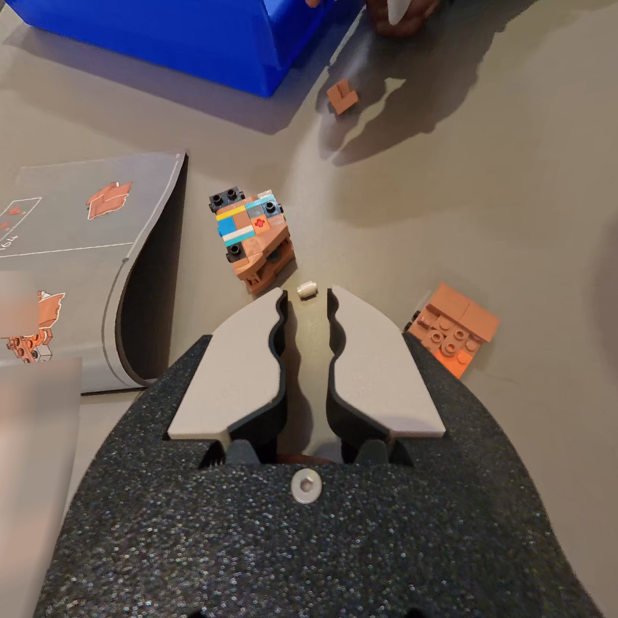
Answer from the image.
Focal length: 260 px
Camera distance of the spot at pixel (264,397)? Approximately 2.8 in.
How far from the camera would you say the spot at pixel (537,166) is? Approximately 6.5 in.
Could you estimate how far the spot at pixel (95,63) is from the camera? Approximately 8.8 in.
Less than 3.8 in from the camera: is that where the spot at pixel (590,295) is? No.
